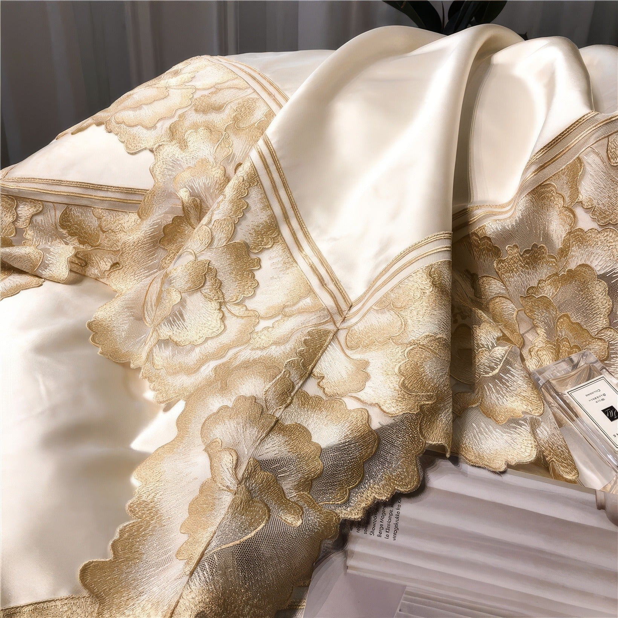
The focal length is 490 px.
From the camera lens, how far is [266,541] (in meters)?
0.37

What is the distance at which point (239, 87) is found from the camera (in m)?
0.65

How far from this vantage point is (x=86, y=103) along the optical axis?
1.53 m

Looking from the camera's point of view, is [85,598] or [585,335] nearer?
[85,598]

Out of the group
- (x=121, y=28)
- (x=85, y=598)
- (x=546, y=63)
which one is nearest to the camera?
(x=85, y=598)

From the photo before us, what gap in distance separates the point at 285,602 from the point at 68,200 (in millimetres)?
549

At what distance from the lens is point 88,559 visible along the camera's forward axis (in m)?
0.37

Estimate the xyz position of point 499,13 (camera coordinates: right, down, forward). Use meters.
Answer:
(0.59, -0.92, 1.53)

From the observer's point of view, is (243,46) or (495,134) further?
(243,46)

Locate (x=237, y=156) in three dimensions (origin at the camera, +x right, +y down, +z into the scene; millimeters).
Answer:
(-88, -187, 603)

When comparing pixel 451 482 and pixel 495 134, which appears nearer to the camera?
pixel 451 482

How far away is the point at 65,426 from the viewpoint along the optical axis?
17.2 inches

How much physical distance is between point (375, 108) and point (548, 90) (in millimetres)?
204

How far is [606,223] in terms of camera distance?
49 centimetres

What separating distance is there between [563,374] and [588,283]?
10 cm

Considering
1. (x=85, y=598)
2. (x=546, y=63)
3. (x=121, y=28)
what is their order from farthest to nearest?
(x=121, y=28), (x=546, y=63), (x=85, y=598)

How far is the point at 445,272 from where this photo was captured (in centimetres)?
48

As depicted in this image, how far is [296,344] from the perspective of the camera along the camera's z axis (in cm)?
46

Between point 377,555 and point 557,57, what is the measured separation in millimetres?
580

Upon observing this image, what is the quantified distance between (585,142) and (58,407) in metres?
0.58

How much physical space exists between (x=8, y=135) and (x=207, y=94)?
1.15m

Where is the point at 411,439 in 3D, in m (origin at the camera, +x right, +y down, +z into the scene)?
(0.09, 0.11, 0.41)

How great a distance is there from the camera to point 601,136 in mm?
498
